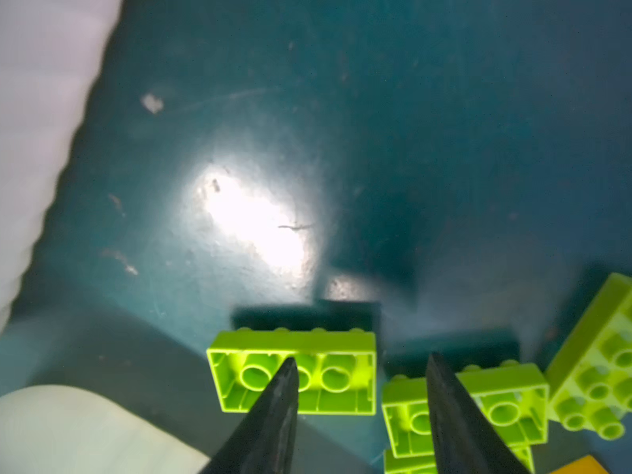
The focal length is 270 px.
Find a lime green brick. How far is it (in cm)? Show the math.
Position in the image: (335, 358)
Endpoints: (211, 370), (375, 372)
Apparent span = sqrt((375 - 211)^2 + (372 - 370)^2) = 164 px
Actual span: about 6.4 cm
Distance = focal length * actual span / apparent span = 270 * 6.4 / 164 = 10.5 cm
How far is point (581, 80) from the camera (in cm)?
7.9
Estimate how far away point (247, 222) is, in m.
0.097
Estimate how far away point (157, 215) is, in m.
0.097
